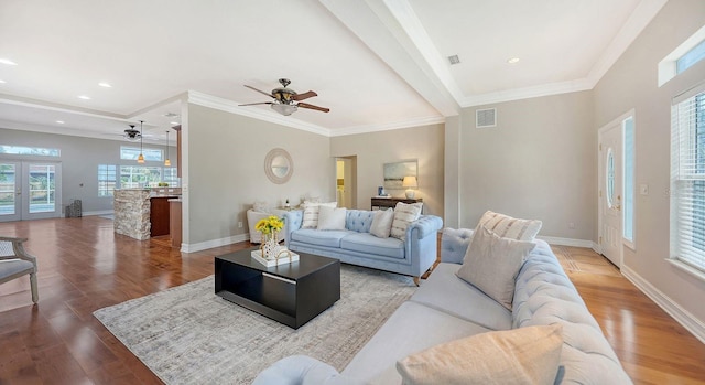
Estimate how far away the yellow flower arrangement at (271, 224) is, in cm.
274.8
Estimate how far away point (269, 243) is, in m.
2.719
